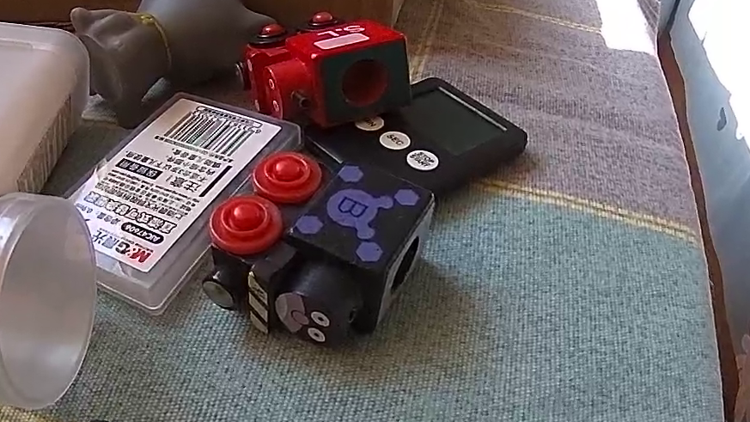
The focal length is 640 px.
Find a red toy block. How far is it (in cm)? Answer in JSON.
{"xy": [331, 73], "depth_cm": 21.0}
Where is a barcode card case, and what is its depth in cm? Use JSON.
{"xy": [189, 193], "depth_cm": 19.9}
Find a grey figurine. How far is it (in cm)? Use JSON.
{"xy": [163, 39], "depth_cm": 22.6}
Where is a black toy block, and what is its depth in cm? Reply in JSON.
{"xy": [326, 245], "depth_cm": 16.2}
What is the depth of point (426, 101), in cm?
23.8
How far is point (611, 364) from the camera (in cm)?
17.3
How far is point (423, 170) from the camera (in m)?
0.21
